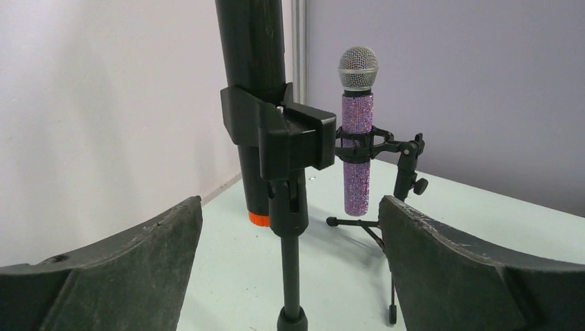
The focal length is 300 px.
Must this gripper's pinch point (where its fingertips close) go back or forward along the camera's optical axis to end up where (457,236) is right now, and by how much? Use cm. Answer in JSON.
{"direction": "back", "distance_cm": 5.7}

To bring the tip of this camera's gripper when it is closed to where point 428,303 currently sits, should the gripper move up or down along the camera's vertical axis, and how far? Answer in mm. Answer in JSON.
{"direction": "down", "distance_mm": 26}

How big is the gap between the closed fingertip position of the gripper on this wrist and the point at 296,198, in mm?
9

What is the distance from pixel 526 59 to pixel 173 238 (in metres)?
0.651

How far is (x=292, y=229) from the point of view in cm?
16.4

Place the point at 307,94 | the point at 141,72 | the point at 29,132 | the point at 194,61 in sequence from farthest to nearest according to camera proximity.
the point at 307,94
the point at 194,61
the point at 141,72
the point at 29,132

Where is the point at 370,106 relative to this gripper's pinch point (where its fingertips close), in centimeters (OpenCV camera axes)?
(10.1, -9.7, 23.9)

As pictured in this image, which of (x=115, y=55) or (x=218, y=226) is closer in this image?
(x=115, y=55)

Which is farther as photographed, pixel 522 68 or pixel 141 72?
pixel 522 68

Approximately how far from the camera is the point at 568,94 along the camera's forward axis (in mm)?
512

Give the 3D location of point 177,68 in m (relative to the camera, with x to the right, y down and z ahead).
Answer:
(-0.192, -0.159, 0.484)

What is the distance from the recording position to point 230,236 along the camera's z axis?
0.503 m

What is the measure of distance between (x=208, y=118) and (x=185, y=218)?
0.475 metres

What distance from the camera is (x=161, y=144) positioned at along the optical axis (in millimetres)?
496

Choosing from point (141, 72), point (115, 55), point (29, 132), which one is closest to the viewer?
point (29, 132)

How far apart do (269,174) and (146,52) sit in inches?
15.76

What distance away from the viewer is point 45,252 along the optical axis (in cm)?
38.6

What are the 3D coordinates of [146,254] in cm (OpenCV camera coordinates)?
(-4.6, 2.8, 9.2)

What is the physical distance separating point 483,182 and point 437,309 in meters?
0.675

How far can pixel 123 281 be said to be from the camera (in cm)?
8.0

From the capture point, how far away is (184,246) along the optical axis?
12.2 centimetres

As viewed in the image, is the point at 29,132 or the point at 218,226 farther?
the point at 218,226

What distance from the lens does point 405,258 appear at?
115mm

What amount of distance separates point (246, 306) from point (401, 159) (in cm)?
27.8

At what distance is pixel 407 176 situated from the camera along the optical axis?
1.222ft

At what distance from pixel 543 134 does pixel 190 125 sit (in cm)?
66.1

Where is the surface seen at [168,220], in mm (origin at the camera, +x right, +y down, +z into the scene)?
(-46, 20, 109)
